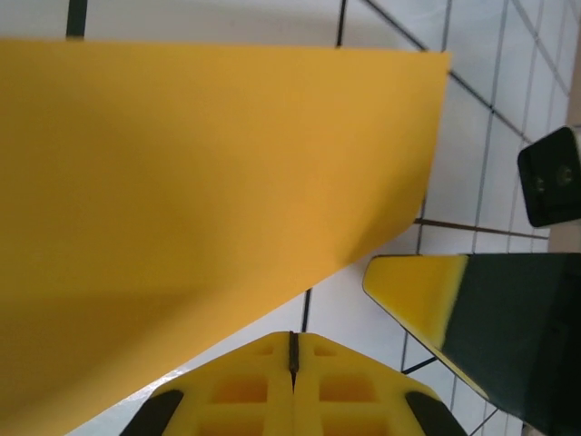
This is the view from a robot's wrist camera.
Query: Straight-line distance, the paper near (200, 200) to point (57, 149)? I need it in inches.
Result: It's about 1.6 in.
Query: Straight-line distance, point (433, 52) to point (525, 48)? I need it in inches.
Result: It's about 7.9 in.
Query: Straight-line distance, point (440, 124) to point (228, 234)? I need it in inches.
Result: It's about 7.0 in.
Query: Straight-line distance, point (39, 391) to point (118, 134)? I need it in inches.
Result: It's about 2.7 in.
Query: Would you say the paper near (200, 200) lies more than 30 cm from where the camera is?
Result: Nope.
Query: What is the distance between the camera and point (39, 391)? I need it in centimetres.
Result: Approximately 8.9 cm.
